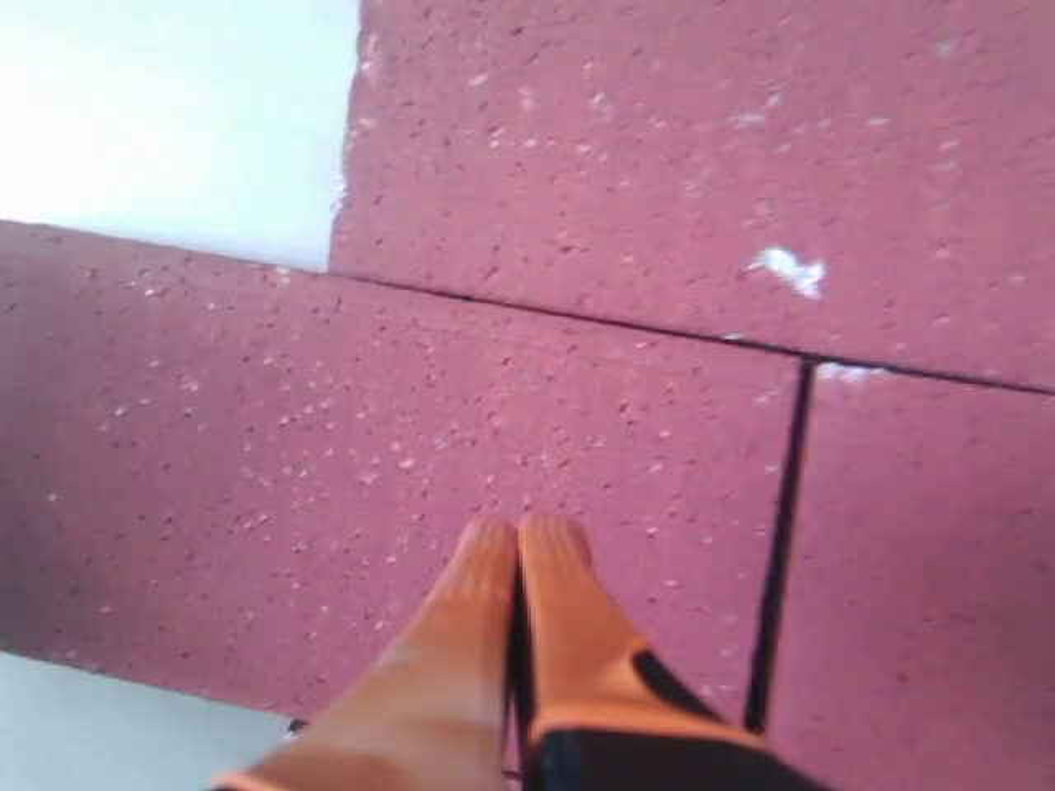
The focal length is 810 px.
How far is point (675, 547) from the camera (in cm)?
20.4
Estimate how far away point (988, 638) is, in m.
0.20
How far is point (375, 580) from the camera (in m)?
0.21
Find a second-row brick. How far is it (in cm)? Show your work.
Position in the image: (411, 445)
Edge pixels: (332, 695), (402, 294)
Span in pixels = √((402 − 332)² + (695 − 294)²) = 407 px
True span ≈ 10.7 cm
Distance from the camera = focal length × true span ÷ span in pixels = 810 × 10.7 ÷ 407 = 21.3 cm
